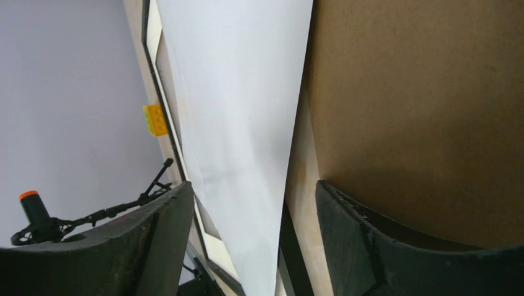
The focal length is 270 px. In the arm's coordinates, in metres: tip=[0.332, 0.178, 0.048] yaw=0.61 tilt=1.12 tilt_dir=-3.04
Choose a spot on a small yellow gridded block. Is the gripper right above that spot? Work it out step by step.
Small yellow gridded block: at (157, 126)
Where the gripper would land: (303, 172)
Offset right in the picture ≈ -0.437 m
Offset up in the picture ≈ -0.097 m (as if seen from straight overhead; perspective puts the point's pixel above the landing spot)
Picture right, in the arm's axes = (cos(yaw), sin(yaw)) = (cos(0.61), sin(0.61)) = (0.820, 0.573)
Picture up, in the arm's axes = (-sin(yaw), cos(yaw)) = (-0.573, 0.820)
Move = offset right * picture right + offset up * picture up = -0.437 * (0.820, 0.573) + (-0.097) * (-0.573, 0.820) = (-0.303, -0.330) m
Goal = tip + move = (0.332, 0.178) + (-0.303, -0.330) = (0.029, -0.152) m
Length of the move = sqrt((-0.303)^2 + (-0.330)^2) = 0.448 m
Lined up (within 0.02 m)? 0.448 >= 0.02, so no
